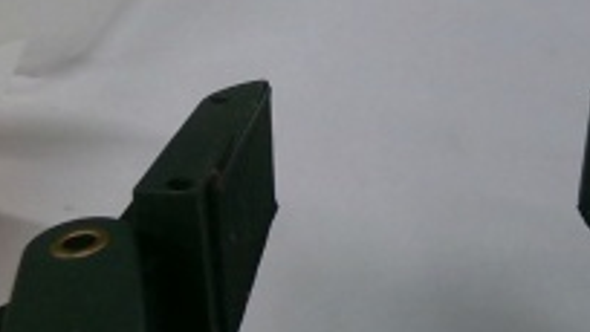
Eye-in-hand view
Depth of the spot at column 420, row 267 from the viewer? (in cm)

16.2 cm

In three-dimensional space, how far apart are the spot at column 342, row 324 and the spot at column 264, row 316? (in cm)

2.0 cm

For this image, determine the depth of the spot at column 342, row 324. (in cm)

15.6 cm

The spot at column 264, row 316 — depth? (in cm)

16.1 cm

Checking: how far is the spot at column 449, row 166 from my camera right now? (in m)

0.180 m

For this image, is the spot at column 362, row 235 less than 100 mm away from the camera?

No

